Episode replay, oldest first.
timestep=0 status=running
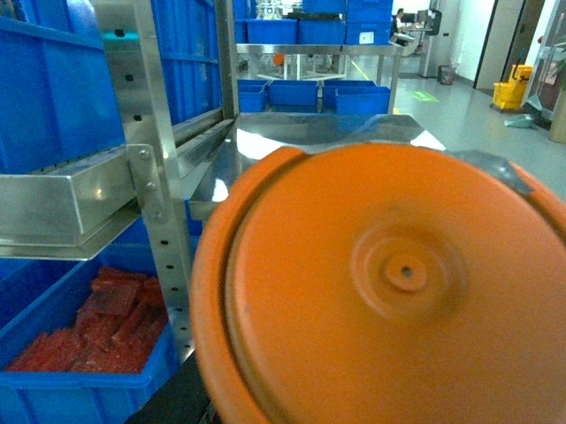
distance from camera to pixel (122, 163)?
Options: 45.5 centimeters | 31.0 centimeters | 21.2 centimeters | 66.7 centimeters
45.5 centimeters

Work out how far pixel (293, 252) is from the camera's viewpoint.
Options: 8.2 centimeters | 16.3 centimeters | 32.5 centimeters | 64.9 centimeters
8.2 centimeters

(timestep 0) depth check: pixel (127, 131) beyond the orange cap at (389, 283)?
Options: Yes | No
Yes

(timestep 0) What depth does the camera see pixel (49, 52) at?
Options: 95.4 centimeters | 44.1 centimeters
44.1 centimeters

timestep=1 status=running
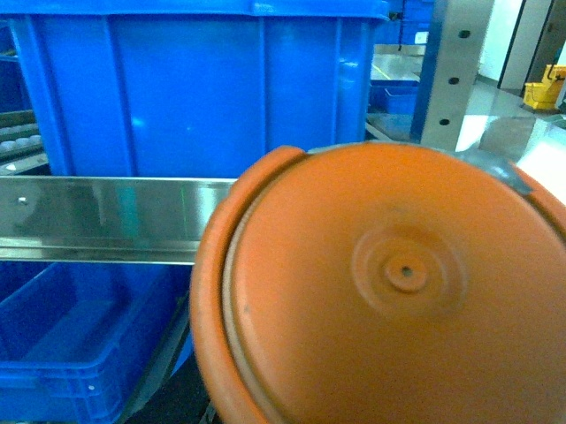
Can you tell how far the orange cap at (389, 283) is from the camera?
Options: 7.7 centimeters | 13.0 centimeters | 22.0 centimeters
7.7 centimeters

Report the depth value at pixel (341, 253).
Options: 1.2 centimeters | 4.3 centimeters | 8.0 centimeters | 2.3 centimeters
8.0 centimeters

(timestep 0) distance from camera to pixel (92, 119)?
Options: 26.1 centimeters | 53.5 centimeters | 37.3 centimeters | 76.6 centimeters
53.5 centimeters

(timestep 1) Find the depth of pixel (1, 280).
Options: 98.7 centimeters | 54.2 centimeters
98.7 centimeters

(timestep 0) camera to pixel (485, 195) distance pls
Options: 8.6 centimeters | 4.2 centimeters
8.6 centimeters

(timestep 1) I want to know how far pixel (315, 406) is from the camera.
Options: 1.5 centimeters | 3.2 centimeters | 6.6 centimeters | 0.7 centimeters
6.6 centimeters

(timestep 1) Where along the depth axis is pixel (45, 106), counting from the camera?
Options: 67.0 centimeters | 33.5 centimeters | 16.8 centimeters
33.5 centimeters

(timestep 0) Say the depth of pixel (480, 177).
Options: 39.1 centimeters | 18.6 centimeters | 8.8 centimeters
8.8 centimeters

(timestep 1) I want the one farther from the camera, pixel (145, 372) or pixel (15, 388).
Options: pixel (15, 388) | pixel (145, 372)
pixel (145, 372)

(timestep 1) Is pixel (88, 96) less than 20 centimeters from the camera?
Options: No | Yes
No

